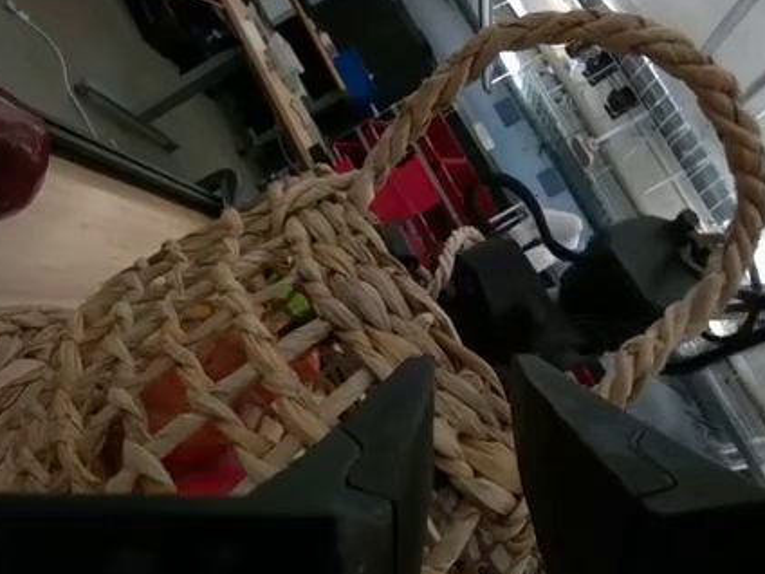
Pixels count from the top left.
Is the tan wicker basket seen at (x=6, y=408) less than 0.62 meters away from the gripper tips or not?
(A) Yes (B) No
A
